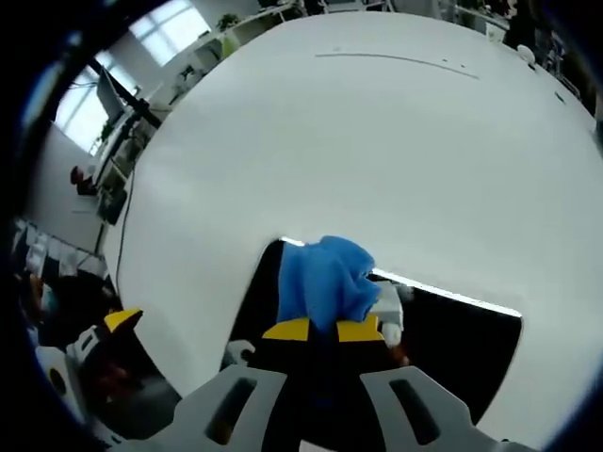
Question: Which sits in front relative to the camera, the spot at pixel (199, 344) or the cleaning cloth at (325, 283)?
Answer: the cleaning cloth at (325, 283)

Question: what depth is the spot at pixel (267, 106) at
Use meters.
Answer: 0.244 m

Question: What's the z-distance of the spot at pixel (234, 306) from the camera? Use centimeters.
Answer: 15.9 cm

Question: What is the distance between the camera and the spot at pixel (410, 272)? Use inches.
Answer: 5.0 in

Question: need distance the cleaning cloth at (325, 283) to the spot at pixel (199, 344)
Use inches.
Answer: 6.3 in

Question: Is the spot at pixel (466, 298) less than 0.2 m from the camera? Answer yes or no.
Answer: yes

